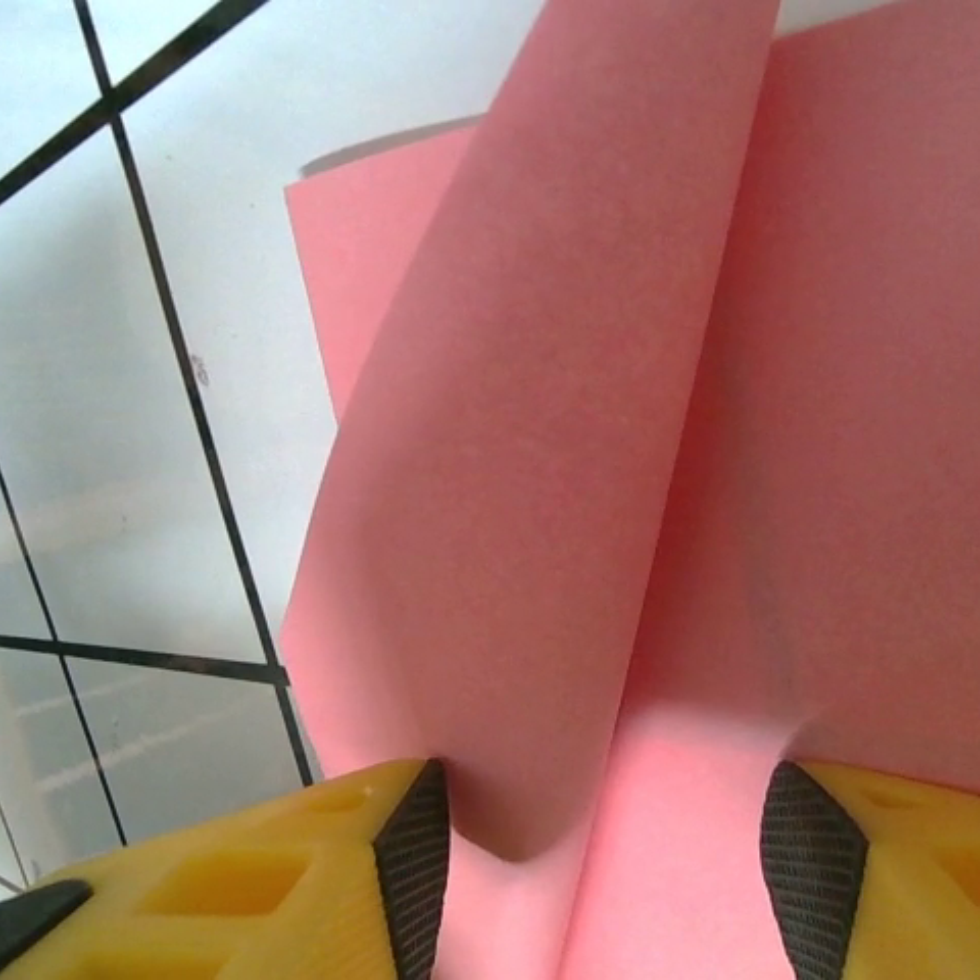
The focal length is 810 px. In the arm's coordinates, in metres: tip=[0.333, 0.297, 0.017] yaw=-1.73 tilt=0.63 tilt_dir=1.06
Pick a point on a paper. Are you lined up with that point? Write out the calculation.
Paper: at (895, 586)
Going straight down, the gripper lands at: (659, 759)
Offset right in the picture ≈ 0.027 m
Offset up in the picture ≈ 0.029 m
Picture right, in the arm's axes = (cos(yaw), sin(yaw)) = (cos(-1.73), sin(-1.73)) = (-0.159, -0.987)
Picture up, in the arm's axes = (-sin(yaw), cos(yaw)) = (0.987, -0.159)
Move = offset right × picture right + offset up × picture up = 0.027 × (-0.159, -0.987) + 0.029 × (0.987, -0.159) = (0.024, -0.031) m
Target = tip + move = (0.333, 0.297) + (0.024, -0.031) = (0.357, 0.266) m
Length of the move = √(0.024² + (-0.031)²) = 0.039 m
Lined up (within 0.02 m)? 0.039 ≥ 0.02, so no
